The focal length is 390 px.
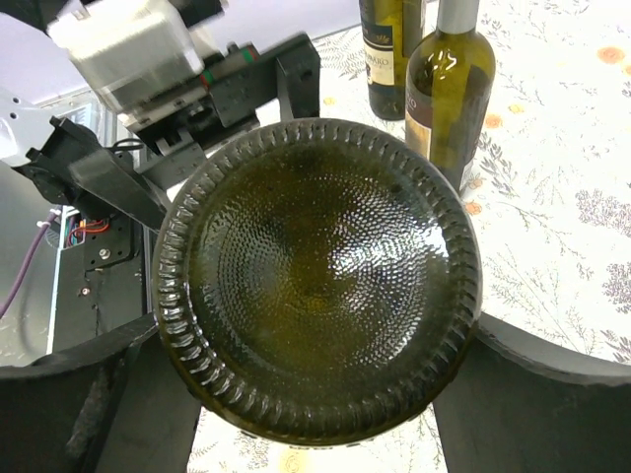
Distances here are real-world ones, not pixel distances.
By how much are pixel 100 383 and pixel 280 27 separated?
76.8 cm

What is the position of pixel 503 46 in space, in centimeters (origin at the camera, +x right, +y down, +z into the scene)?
(28.1, -29.6, 58.3)

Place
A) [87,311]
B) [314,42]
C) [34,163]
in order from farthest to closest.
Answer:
[314,42] > [87,311] > [34,163]

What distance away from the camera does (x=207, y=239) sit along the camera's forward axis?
86mm

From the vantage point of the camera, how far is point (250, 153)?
8.9 centimetres

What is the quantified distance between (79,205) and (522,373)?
0.570 metres

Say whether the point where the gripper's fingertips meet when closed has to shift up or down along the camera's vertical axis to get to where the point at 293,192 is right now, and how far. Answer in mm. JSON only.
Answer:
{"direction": "up", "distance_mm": 31}

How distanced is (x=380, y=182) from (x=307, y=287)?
30mm

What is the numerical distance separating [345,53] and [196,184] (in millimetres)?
634

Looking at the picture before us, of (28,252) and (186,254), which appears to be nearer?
(186,254)

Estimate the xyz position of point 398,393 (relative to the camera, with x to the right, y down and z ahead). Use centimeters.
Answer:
(1.7, 3.2, 8.0)

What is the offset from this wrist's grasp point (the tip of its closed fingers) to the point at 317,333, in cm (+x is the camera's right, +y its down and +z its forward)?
(0.1, 0.2, -6.1)

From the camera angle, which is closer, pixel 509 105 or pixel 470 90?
pixel 470 90

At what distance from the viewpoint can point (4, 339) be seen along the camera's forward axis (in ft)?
1.637

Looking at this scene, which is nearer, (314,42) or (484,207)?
(484,207)

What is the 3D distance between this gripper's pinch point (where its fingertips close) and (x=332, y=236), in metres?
0.059

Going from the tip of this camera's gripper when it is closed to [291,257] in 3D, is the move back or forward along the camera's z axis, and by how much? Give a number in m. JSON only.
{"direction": "back", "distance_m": 0.055}

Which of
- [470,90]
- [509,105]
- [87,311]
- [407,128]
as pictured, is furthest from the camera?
[509,105]

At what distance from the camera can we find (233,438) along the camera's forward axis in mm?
396

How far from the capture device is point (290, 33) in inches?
28.55

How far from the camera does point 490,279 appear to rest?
1.392ft

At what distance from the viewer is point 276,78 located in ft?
0.718

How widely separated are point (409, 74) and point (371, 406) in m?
0.322

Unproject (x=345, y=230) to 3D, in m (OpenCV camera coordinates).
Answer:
(0.006, -0.003, 0.094)

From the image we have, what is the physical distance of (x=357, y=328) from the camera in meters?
0.088

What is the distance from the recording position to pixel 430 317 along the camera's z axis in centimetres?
8.8

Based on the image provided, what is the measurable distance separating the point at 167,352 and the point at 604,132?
0.583 m
